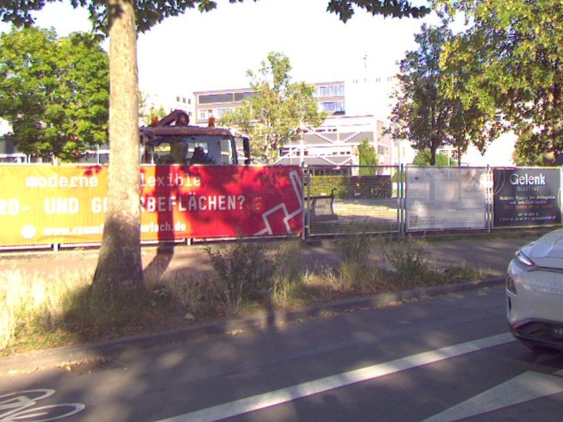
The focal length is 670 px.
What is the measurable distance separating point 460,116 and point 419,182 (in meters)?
9.36

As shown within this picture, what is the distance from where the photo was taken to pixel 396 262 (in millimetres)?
10128

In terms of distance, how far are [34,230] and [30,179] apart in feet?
2.94

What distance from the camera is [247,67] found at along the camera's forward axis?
1437 inches

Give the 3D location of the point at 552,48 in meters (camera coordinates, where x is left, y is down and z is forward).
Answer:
(-9.00, -5.21, 22.26)

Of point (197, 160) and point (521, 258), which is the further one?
point (197, 160)

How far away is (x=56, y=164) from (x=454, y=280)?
7277 mm

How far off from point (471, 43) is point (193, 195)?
42.2 feet

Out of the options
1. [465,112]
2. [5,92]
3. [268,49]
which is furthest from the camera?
[268,49]

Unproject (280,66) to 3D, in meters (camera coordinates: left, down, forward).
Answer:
(0.09, -7.48, 35.45)

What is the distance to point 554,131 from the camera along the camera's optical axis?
2271cm

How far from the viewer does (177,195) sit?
13139 millimetres

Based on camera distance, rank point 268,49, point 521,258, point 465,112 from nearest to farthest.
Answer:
1. point 521,258
2. point 465,112
3. point 268,49

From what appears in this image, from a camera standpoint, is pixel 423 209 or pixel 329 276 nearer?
pixel 329 276

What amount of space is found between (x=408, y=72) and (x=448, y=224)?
1852cm

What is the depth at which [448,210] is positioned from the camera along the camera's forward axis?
16022mm

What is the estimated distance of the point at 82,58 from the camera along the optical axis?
3171 cm

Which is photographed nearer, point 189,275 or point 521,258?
point 521,258

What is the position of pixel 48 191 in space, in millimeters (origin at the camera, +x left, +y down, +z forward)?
(4273, -359, 12130)

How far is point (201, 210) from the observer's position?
1352 centimetres

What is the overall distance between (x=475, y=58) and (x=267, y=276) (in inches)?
633

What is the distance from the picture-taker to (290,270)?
8.86 m

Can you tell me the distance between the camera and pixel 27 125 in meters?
32.8
